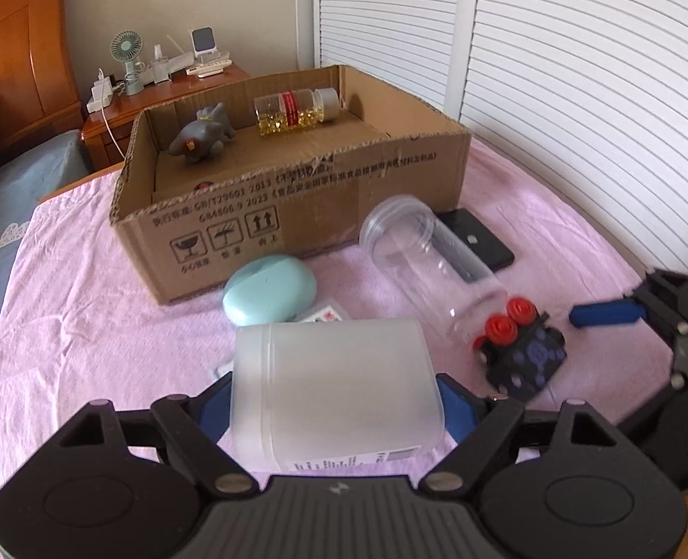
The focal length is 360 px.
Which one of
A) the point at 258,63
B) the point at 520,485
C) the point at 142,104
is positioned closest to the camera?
the point at 520,485

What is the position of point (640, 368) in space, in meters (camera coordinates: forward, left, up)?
(0.186, -0.216, -0.062)

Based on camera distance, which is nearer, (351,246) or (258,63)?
(351,246)

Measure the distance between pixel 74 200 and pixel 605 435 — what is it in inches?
19.33

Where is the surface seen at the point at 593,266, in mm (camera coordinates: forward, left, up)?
(253, -214, 13)

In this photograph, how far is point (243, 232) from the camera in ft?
0.703

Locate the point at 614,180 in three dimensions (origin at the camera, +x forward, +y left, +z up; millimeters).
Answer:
(396, -395, 149)

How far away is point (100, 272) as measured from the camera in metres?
0.251

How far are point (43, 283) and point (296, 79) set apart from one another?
356 mm

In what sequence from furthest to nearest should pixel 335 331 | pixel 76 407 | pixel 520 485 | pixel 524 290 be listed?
1. pixel 524 290
2. pixel 76 407
3. pixel 335 331
4. pixel 520 485

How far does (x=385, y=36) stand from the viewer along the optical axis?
0.784 metres

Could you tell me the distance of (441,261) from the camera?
205mm

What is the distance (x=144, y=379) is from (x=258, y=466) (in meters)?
0.117

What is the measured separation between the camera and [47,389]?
17.5cm

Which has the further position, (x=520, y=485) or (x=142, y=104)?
(x=142, y=104)

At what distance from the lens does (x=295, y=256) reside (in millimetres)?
248

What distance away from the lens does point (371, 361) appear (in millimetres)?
136

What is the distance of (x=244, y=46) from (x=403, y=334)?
1.313 meters

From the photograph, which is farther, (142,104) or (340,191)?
(142,104)

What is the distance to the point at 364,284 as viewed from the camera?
0.241m

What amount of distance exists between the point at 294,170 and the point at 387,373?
129 millimetres

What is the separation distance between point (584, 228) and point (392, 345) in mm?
260

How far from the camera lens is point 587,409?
0.079 meters
